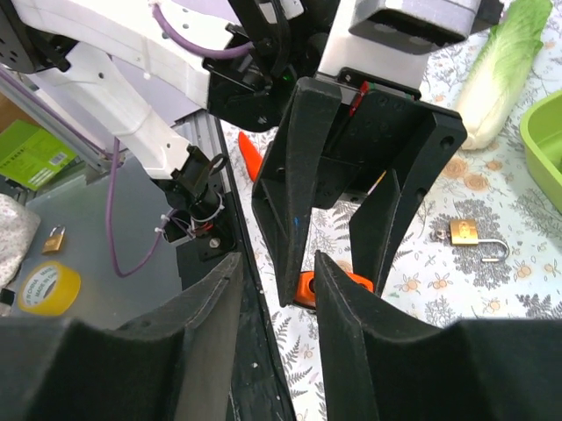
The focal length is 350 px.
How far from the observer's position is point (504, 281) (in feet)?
1.359

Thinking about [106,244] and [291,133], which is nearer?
[291,133]

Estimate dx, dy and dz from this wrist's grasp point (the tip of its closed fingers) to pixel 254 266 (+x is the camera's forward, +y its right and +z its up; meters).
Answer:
(0.397, -0.041, -0.063)

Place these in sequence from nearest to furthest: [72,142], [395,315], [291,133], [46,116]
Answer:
[395,315] → [291,133] → [46,116] → [72,142]

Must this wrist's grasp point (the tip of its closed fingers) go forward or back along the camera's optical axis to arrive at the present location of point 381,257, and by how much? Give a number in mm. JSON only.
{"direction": "forward", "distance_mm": 51}

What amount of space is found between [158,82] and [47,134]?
0.290 m

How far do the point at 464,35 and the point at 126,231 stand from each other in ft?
2.228

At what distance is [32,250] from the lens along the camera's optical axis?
759 millimetres

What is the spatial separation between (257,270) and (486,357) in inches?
20.32

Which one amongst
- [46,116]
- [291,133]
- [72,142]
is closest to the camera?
[291,133]

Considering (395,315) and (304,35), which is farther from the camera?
(304,35)

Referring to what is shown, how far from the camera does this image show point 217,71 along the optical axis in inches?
10.94

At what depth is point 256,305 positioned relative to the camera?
0.508 metres

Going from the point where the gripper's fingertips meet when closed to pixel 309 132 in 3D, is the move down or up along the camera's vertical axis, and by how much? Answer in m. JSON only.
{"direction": "up", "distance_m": 0.061}

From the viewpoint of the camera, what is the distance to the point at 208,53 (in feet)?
0.917

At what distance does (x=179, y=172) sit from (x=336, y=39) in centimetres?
37.8

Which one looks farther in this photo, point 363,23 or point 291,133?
point 291,133

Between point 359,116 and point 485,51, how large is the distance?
1.586ft

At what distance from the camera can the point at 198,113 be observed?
2.704 feet

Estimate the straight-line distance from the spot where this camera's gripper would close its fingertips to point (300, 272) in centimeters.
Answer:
4.8

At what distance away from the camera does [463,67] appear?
623 mm

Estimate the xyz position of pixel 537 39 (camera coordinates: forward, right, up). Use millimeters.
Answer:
(529, 397, 270)

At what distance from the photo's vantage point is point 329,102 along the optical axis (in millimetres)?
166

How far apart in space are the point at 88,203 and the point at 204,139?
30.5 centimetres

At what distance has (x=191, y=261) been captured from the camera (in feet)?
1.940

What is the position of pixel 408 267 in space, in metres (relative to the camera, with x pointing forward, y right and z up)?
(0.463, 0.171, -0.072)

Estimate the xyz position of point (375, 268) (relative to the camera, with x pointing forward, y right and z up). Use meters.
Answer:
(0.202, 0.055, -0.032)
